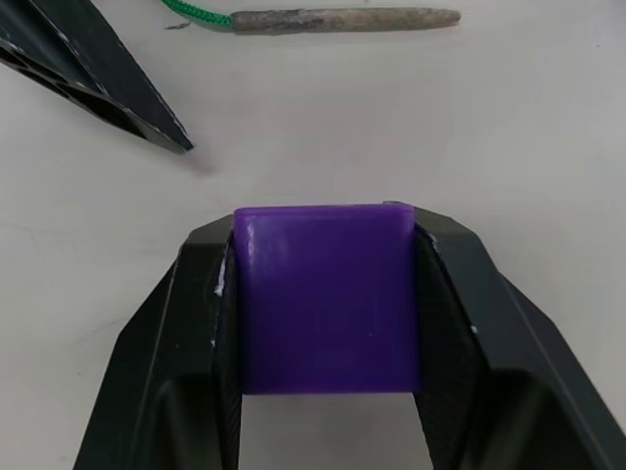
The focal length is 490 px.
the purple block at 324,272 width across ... 2.8 cm
